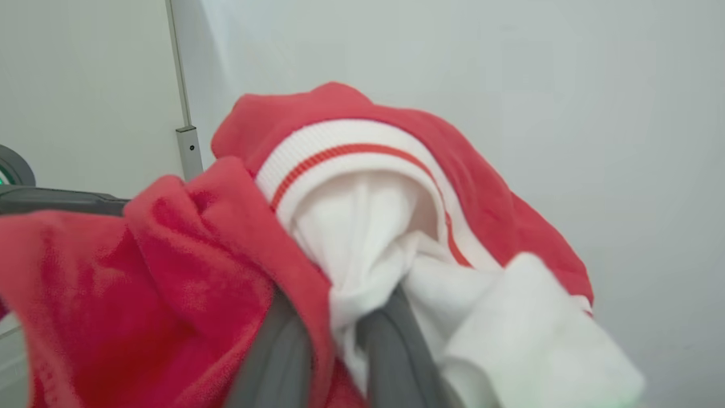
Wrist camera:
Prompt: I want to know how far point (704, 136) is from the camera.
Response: 455 mm

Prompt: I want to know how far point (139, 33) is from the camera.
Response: 577 mm

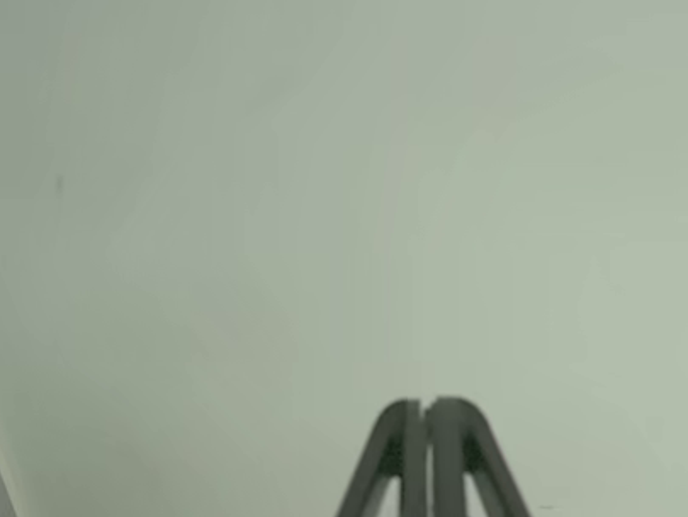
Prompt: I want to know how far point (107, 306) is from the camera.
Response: 729 mm

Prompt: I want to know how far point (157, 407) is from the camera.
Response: 772 mm

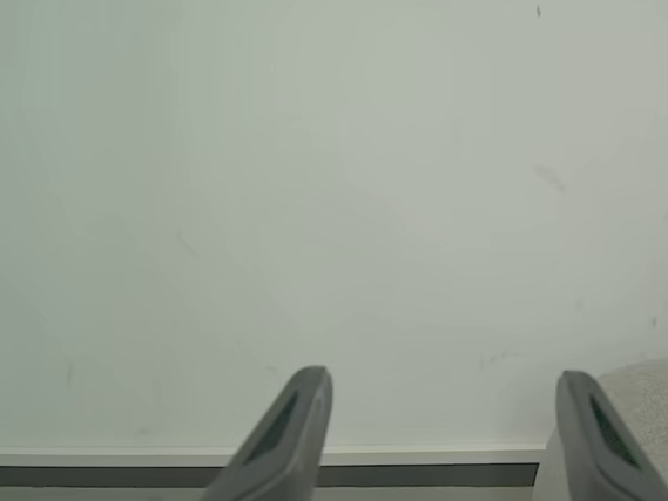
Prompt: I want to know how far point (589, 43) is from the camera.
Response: 564 mm

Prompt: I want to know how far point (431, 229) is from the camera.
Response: 659 mm

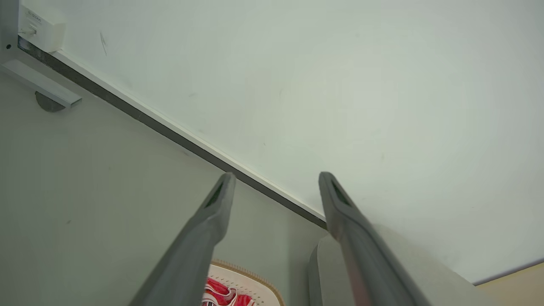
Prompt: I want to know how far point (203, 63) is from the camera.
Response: 578 mm

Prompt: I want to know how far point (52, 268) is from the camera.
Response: 356 mm

